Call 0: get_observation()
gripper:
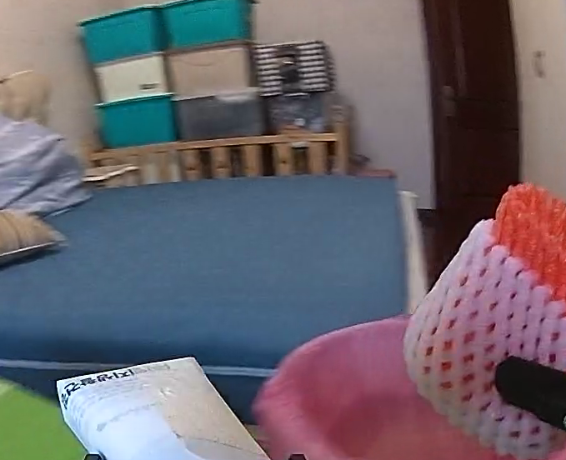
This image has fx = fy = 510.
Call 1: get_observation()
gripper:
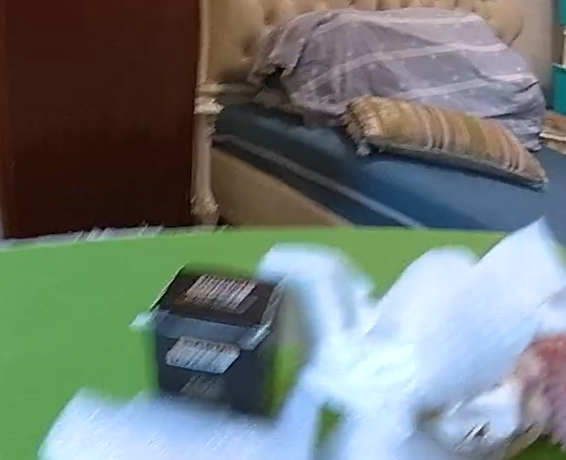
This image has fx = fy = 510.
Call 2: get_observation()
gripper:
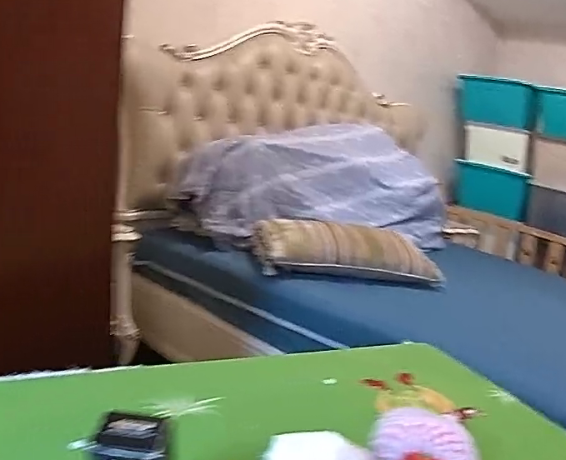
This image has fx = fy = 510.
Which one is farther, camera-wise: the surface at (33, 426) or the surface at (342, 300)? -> I'd go with the surface at (342, 300).
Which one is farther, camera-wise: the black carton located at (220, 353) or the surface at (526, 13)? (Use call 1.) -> My answer is the surface at (526, 13).
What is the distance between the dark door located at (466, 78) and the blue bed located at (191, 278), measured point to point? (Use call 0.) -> Just about 3.11 meters.
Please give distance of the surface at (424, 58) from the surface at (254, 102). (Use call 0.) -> That's roughly 1.45 meters.
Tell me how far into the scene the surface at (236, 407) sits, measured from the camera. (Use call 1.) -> Somewhere near 0.17 meters.
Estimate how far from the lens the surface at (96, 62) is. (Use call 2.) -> Its depth is about 0.71 meters.
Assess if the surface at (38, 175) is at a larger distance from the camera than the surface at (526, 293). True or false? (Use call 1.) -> True
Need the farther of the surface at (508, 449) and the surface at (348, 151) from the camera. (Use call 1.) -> The surface at (348, 151) sits farther back.
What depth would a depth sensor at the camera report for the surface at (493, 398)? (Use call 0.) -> 0.17 meters, roughly.
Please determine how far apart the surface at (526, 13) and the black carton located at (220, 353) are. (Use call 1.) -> Looks like 3.54 meters.
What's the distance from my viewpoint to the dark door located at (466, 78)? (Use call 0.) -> Maybe 3.46 meters.
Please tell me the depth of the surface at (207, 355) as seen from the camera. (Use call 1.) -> Approximately 0.16 meters.
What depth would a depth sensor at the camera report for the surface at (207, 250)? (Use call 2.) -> Around 1.73 meters.
